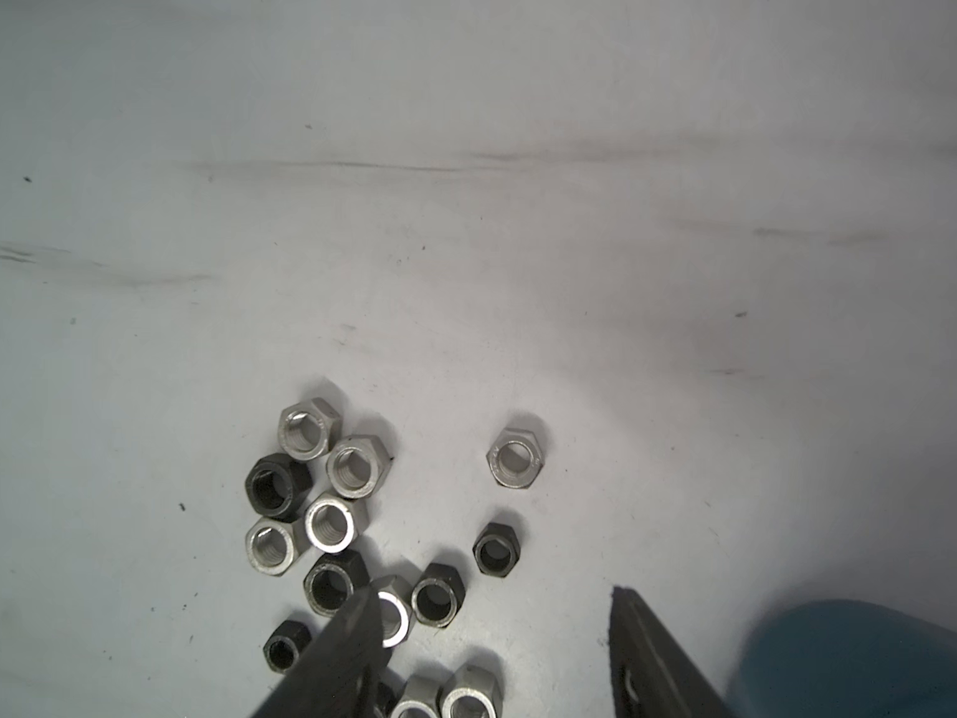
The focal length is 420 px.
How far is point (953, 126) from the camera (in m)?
0.157
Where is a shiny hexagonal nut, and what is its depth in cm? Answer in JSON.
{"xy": [308, 424], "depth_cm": 18.7}
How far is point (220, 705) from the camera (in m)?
0.198
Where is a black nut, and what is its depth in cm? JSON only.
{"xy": [280, 476], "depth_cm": 18.8}
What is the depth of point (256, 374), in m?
0.192
